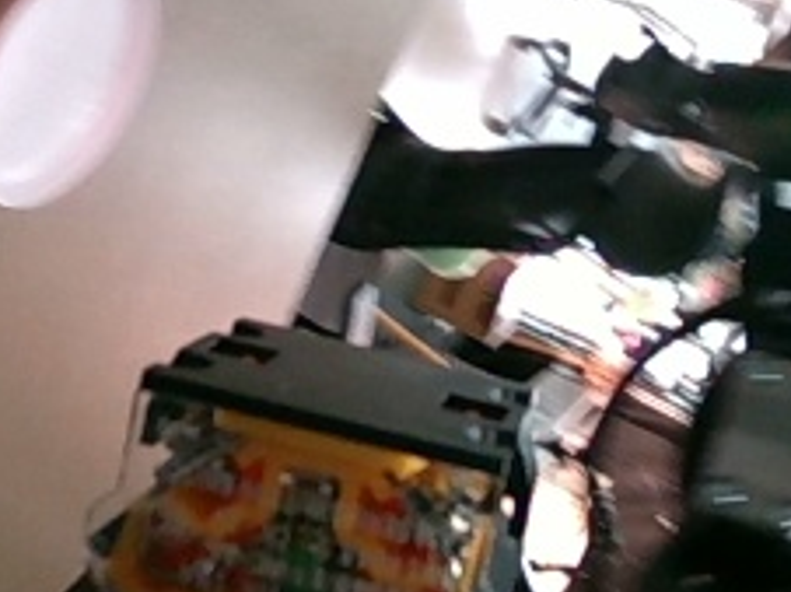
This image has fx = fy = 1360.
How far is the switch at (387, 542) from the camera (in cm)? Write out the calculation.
Physical span ~ 3.3 cm
Endpoints: (149, 485), (516, 574)
Span in the image = sqrt((516 - 149)**2 + (574 - 485)**2) = 378 px
Depth = focal length * physical span / span in the image = 1360 * 3.3 / 378 = 11.9 cm
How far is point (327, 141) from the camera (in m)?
1.477
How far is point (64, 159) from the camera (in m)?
0.969
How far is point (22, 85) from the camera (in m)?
0.888
